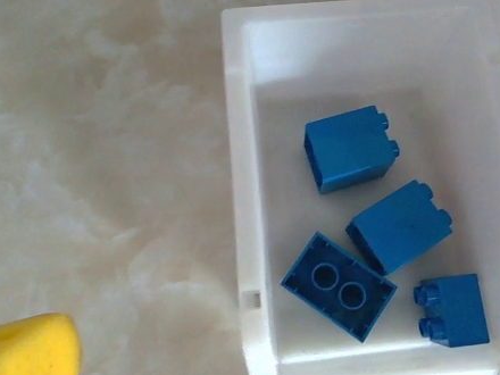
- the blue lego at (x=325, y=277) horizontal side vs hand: right
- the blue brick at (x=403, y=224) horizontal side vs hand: right
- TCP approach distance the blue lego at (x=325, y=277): 10.8 centimeters
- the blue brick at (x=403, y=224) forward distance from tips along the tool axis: 11.5 centimeters
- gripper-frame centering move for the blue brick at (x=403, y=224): right by 5.0 centimeters / down by 4.4 centimeters
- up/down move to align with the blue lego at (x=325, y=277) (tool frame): down by 7.0 centimeters
